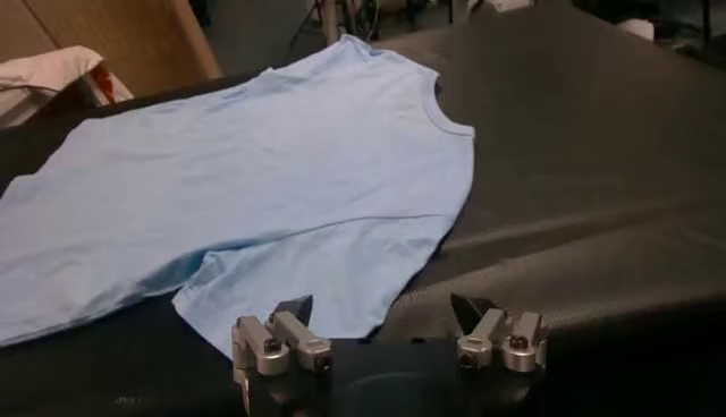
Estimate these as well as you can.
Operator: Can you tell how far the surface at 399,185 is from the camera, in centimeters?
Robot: about 36.7 cm
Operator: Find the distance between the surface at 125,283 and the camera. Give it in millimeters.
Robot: about 333 mm
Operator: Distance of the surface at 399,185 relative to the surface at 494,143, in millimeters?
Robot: about 113 mm
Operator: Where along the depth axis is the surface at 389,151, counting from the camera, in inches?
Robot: about 16.2 in
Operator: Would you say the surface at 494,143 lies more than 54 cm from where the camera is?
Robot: nope
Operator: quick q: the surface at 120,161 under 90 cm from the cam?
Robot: yep
